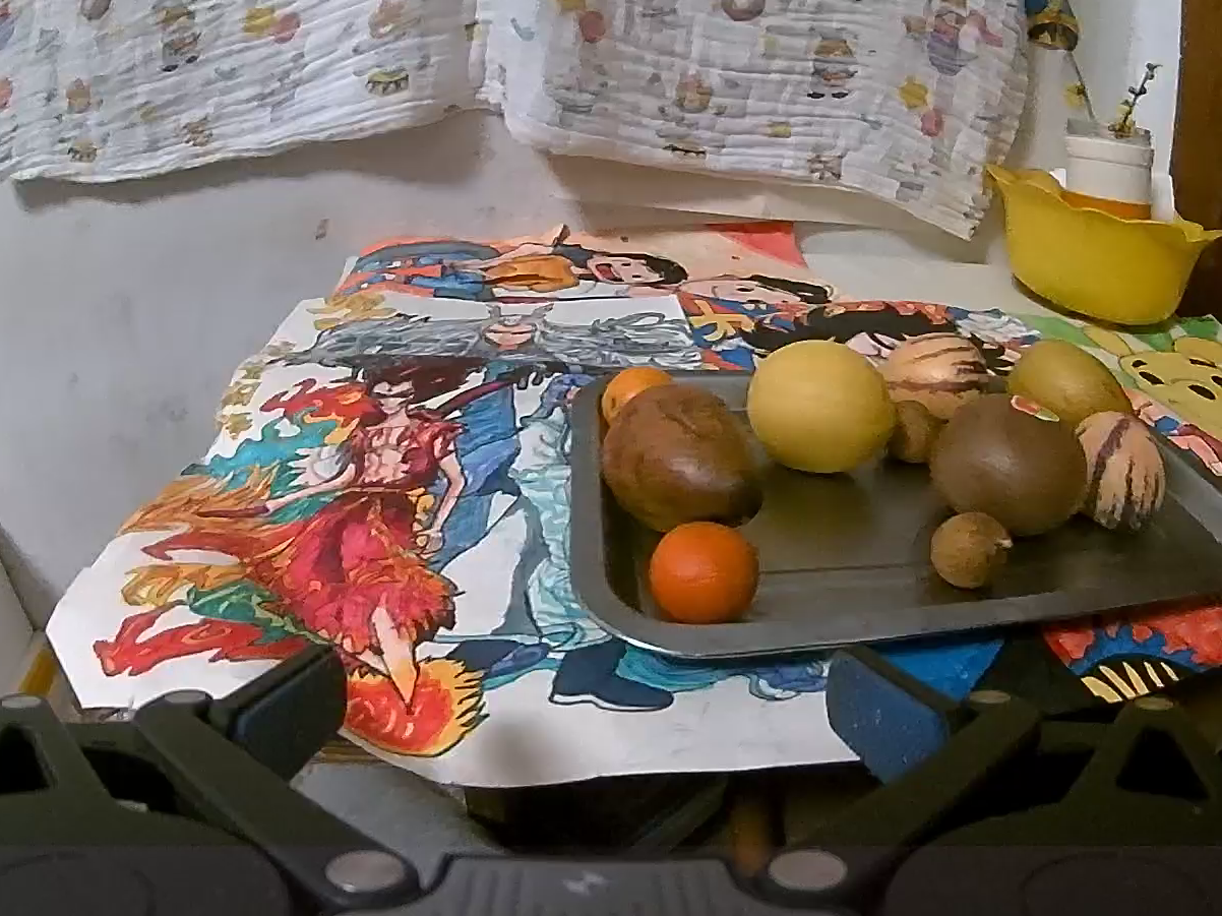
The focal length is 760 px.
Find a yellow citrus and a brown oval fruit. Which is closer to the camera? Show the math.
Yellow citrus: pixel (819, 406), depth ≈ 29.2 cm
Brown oval fruit: pixel (675, 456), depth ≈ 24.4 cm
Compare the depths: 24.4 < 29.2
Answer: brown oval fruit
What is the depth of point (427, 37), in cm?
50.9
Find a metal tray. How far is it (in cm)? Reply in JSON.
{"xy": [1211, 568], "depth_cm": 22.4}
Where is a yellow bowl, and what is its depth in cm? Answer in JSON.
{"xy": [1099, 261], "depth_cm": 47.5}
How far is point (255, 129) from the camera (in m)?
0.550
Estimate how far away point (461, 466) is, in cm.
32.4
